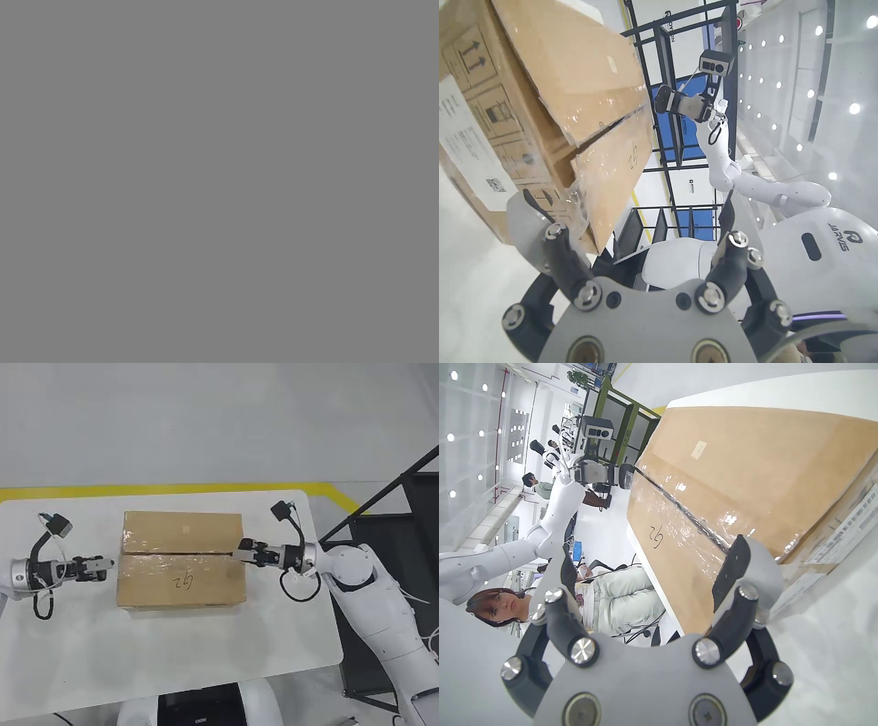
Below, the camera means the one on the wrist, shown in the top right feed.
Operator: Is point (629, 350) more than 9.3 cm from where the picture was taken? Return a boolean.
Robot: False
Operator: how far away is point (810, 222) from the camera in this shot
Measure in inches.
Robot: Its depth is about 14.5 in.
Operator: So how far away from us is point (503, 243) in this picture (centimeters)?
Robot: Point (503, 243) sits about 22.6 cm away.
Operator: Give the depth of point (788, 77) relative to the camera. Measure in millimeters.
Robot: Maybe 3815 mm.
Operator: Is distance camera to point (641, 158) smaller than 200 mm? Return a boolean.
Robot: False
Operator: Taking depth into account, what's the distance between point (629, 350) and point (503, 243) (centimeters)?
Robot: That's roughly 27.7 cm.
